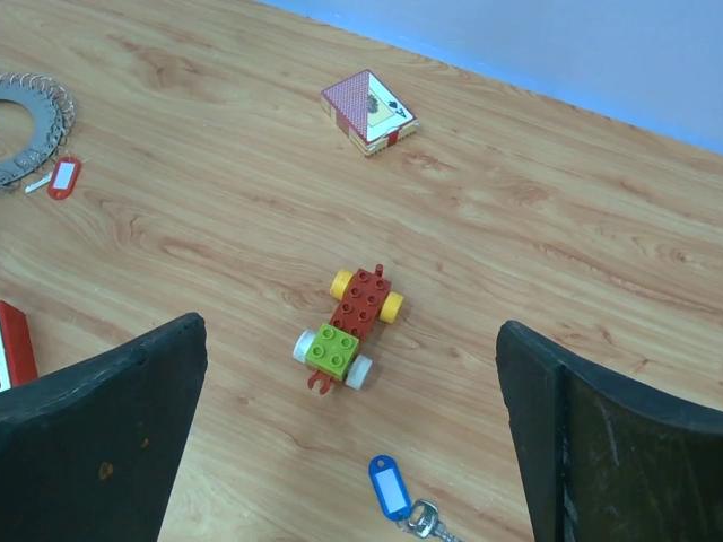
1. Measure the sideways offset of the toy car seen at column 327, row 347 from the jaws.
2.8 centimeters left
2. Should the hand be moved left or right to match up with the small blue-tagged key seen at column 383, row 469?
right
3. how far ahead of the gripper tips is the small blue-tagged key seen at column 383, row 469 along its axis
3.9 centimeters
4. Quick check: fingertips to the toy car seen at column 327, row 347, along the approach axis, how far?
11.0 centimeters
